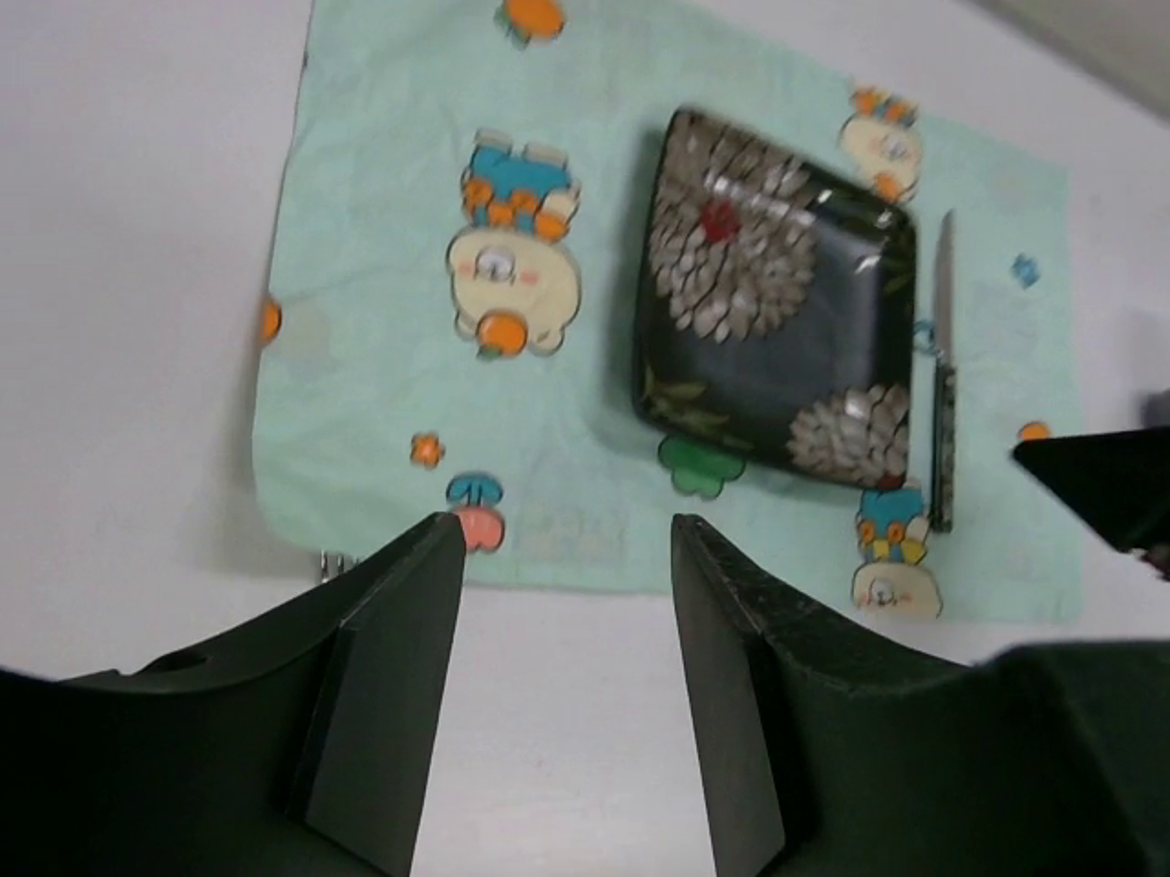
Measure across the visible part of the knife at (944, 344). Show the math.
Actual size ≈ 22.9 cm
Edges: (942, 532), (946, 214)
Apparent size = √((946 - 942)² + (532 - 214)²) = 318 px
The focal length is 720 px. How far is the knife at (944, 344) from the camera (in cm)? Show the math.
Depth = focal length × actual size / apparent size = 720 × 22.9 / 318 = 51.8 cm
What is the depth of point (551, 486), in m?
0.36
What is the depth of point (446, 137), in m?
0.36
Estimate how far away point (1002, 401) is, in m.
0.51
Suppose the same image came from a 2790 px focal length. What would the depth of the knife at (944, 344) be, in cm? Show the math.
Depth = focal length × actual size / apparent size = 2790 × 22.9 / 318 = 200.9 cm
